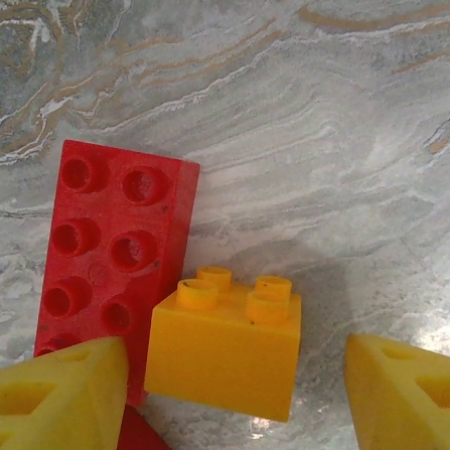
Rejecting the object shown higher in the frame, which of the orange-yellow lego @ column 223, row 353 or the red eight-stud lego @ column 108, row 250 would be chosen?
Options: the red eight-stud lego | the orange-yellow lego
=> the orange-yellow lego
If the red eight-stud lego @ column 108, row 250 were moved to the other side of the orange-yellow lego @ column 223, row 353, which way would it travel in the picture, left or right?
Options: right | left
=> right
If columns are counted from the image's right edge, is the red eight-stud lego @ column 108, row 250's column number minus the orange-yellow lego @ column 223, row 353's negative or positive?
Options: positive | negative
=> positive
